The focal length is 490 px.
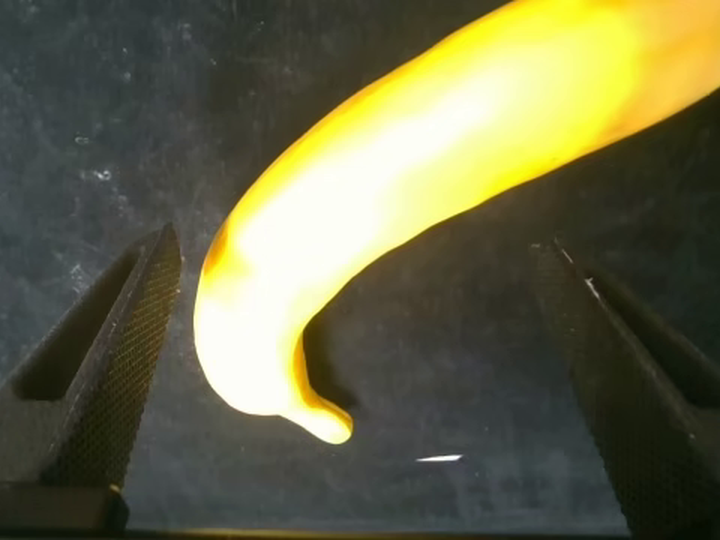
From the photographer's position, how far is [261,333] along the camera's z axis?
5.41 inches

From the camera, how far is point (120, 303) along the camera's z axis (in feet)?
0.31

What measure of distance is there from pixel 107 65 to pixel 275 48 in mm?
45

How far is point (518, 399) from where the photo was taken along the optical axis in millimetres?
190

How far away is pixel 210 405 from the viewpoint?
0.21 m

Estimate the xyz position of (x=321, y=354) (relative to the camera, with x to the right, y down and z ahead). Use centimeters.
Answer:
(-1.5, 3.2, 18.3)

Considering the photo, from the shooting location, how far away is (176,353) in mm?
187

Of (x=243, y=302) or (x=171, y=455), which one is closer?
(x=243, y=302)

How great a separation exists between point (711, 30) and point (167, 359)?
18.8cm

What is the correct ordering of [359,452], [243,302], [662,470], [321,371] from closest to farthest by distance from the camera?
[662,470] → [243,302] → [321,371] → [359,452]

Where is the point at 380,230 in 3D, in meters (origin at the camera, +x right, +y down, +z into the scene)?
(0.004, -0.009, 0.113)

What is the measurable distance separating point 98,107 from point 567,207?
13.4 cm

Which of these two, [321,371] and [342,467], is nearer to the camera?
[321,371]

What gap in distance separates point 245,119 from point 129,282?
5.5 centimetres

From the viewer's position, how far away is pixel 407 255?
0.506ft

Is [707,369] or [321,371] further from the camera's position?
[321,371]

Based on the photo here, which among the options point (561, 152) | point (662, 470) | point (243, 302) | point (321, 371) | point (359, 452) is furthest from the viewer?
point (359, 452)

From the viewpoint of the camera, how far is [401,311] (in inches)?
6.61

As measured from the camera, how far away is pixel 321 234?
11.3 cm

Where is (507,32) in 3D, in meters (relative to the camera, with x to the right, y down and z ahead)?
(0.028, -0.045, 0.094)

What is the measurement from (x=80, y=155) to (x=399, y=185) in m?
0.10

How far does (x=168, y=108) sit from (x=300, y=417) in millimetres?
114

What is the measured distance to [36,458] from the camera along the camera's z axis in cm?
6.6
